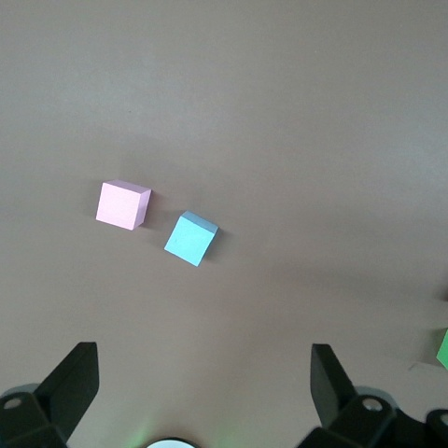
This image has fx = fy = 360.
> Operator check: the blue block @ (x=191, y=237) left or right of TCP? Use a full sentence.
The blue block @ (x=191, y=237) is positioned to the gripper's left.
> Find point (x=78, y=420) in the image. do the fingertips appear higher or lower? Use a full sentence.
In the image, the fingertips appear higher than point (x=78, y=420).
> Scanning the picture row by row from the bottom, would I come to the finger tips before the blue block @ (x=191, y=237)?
Yes.
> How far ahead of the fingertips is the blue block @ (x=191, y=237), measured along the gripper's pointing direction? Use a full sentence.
Looking down the gripper's axis, the fingertips are behind the blue block @ (x=191, y=237) by 0.395 metres.
